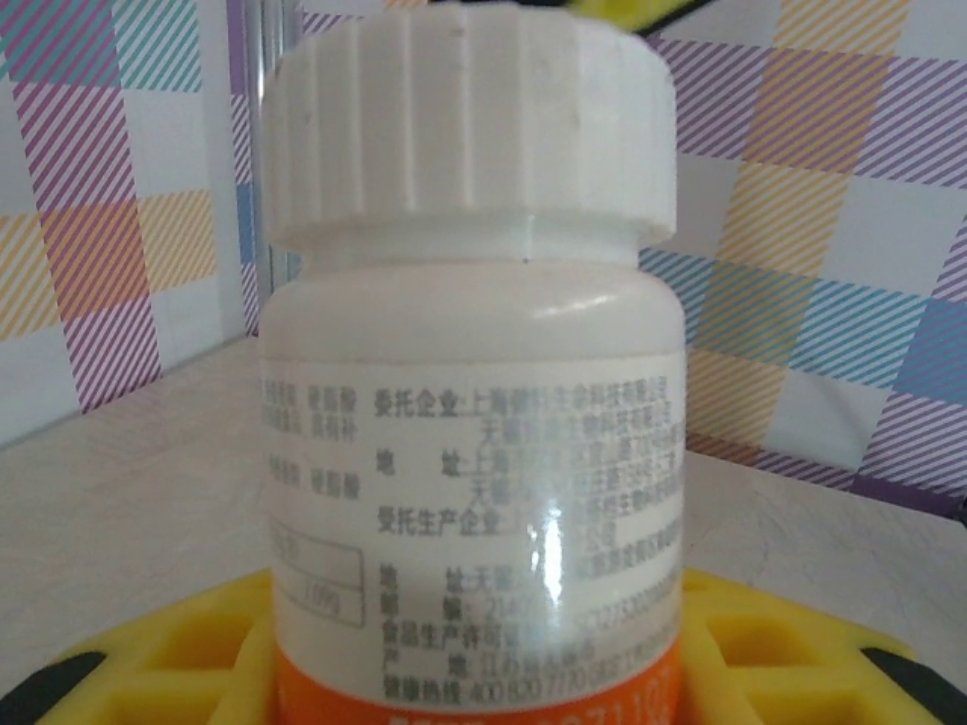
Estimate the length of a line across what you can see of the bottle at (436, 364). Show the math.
Actual size ≈ 4.1 cm
Edges: (262, 364), (683, 364)
Apparent size = 683 - 262 = 421 px
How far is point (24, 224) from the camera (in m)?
0.432
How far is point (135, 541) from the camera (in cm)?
37.1
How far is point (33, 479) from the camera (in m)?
0.414
